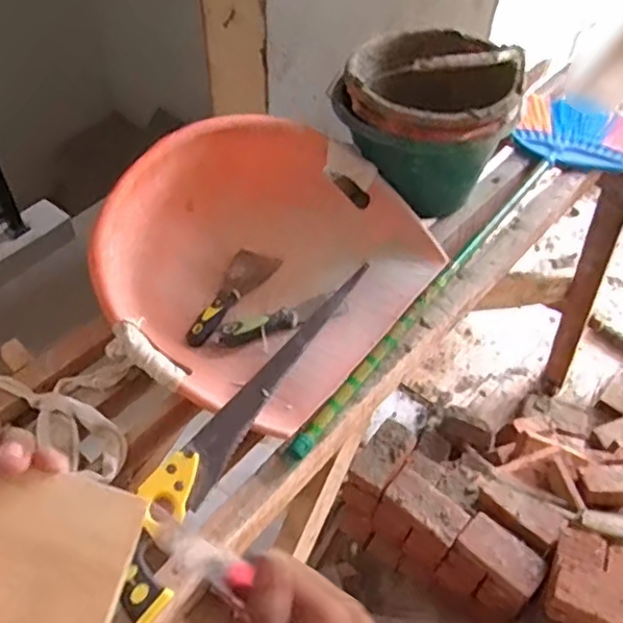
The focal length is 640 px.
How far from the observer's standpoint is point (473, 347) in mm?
1874

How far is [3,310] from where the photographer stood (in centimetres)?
203.5

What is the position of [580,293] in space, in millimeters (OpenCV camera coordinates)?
(602, -41, 1440)

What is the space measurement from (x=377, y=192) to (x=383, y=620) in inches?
37.96

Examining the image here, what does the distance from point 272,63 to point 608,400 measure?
4.136 feet

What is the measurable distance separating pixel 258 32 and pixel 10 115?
1.226 metres

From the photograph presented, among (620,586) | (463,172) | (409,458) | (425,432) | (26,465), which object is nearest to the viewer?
(26,465)

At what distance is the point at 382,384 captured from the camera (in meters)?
0.839

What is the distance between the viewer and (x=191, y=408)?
2.716 feet

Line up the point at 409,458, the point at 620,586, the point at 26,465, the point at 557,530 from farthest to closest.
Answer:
the point at 409,458, the point at 557,530, the point at 620,586, the point at 26,465

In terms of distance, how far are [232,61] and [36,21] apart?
102.3cm

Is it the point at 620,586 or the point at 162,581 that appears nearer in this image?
the point at 162,581

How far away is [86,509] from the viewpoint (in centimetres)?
28.5

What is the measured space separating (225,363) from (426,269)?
311 mm

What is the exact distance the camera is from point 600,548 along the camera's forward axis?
3.908ft

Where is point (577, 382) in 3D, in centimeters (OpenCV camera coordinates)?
(75.4, 20.2, 182.4)

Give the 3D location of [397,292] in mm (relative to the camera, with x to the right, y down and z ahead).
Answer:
(118, -27, 887)

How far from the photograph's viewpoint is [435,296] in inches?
35.39

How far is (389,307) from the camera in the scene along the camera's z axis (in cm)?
87.2

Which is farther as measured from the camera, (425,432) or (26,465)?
(425,432)

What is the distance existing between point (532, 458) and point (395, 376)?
0.722 metres

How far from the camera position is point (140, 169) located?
842 millimetres

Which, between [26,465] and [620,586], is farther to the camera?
[620,586]
